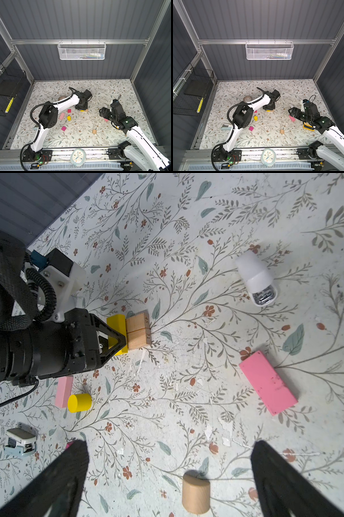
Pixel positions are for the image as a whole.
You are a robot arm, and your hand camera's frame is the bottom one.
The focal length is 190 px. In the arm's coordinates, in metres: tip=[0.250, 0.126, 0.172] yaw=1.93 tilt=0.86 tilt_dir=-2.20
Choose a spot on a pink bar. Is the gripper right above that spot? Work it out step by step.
Pink bar: pixel (266, 381)
Going straight down, the gripper lands at: (241, 412)
Offset right in the picture ~ 0.032 m
Offset up in the picture ~ 0.032 m
Picture right, in the arm's axes = (cos(yaw), sin(yaw)) = (cos(1.93), sin(1.93)) = (-0.352, 0.936)
Picture up, in the arm's axes = (-sin(yaw), cos(yaw)) = (-0.936, -0.352)
Move = offset right * picture right + offset up * picture up = 0.032 * (-0.352, 0.936) + 0.032 * (-0.936, -0.352) = (-0.041, 0.019) m
Target = tip + move = (0.250, 0.126) + (-0.041, 0.019) = (0.209, 0.145) m
Distance to move = sqrt((-0.041)**2 + 0.019**2) = 0.045 m
Lined up (within 0.02 m)? 0.045 >= 0.02, so no
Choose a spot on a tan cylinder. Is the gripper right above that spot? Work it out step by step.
Tan cylinder: pixel (196, 493)
Going straight down, the gripper lands at: (241, 412)
Offset right in the picture ~ -0.056 m
Offset up in the picture ~ -0.088 m
Picture right, in the arm's axes = (cos(yaw), sin(yaw)) = (cos(1.93), sin(1.93)) = (-0.352, 0.936)
Picture up, in the arm's axes = (-sin(yaw), cos(yaw)) = (-0.936, -0.352)
Move = offset right * picture right + offset up * picture up = -0.056 * (-0.352, 0.936) + (-0.088) * (-0.936, -0.352) = (0.102, -0.021) m
Target = tip + move = (0.250, 0.126) + (0.102, -0.021) = (0.352, 0.105) m
Distance to move = sqrt(0.102**2 + (-0.021)**2) = 0.104 m
Lined up (within 0.02 m)? 0.104 >= 0.02, so no
